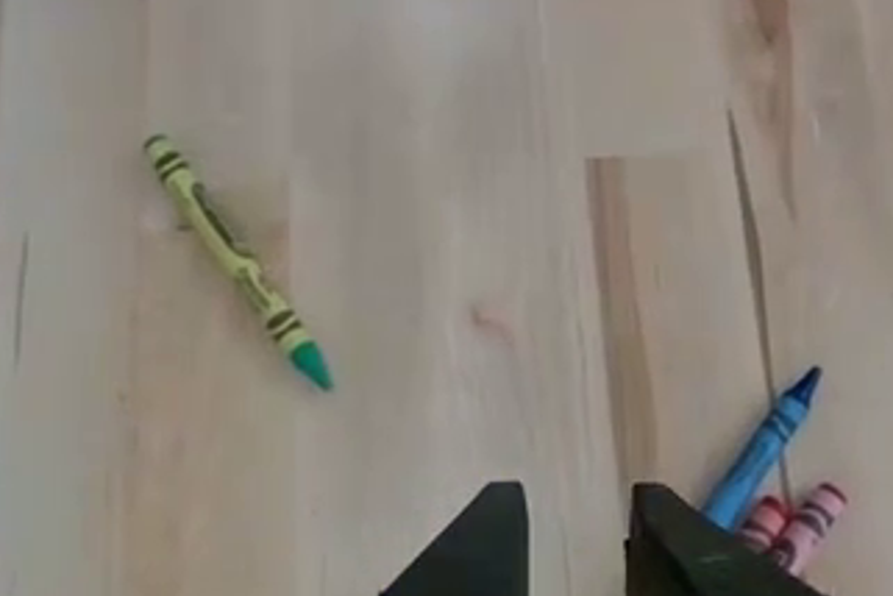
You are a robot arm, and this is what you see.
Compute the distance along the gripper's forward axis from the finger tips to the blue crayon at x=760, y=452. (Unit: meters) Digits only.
0.121

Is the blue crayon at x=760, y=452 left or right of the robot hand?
right

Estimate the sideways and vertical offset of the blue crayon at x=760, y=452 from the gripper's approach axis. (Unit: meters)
right by 0.056, down by 0.046

